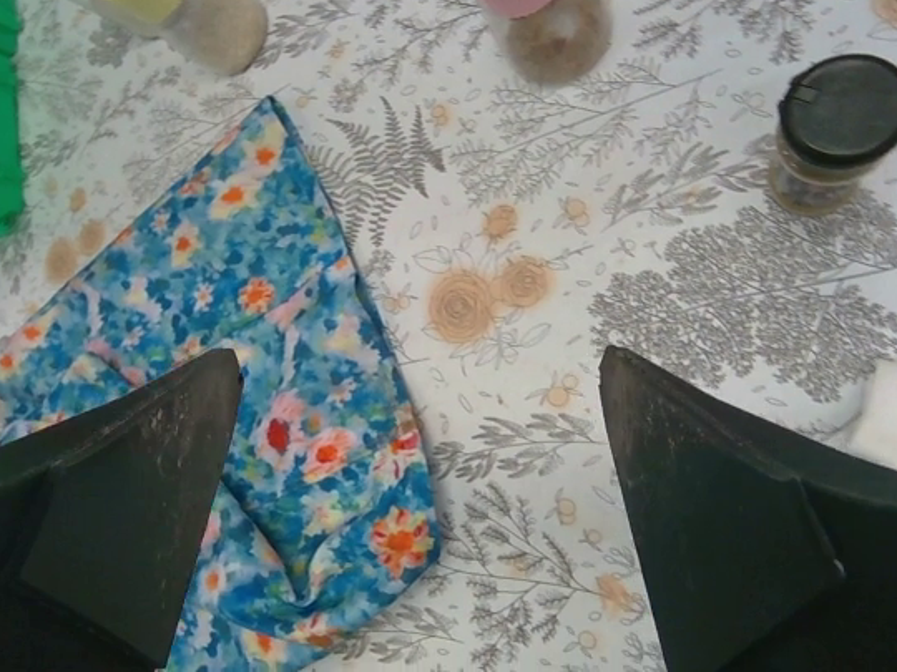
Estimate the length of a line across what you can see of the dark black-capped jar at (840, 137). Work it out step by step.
Physical size: about 3.9 cm
Edges: (787, 92), (874, 166)
Apparent size = sqrt((874 - 787)^2 + (166 - 92)^2) = 114 px
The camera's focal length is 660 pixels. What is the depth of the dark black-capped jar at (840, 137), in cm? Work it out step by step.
Distance = focal length * physical size / apparent size = 660 * 3.9 / 114 = 22.6 cm
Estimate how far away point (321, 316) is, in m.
0.41
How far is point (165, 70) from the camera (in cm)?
51.6
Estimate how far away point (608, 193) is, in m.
0.36
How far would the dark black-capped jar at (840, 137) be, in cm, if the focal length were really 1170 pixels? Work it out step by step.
Distance = focal length * physical size / apparent size = 1170 * 3.9 / 114 = 40.0 cm
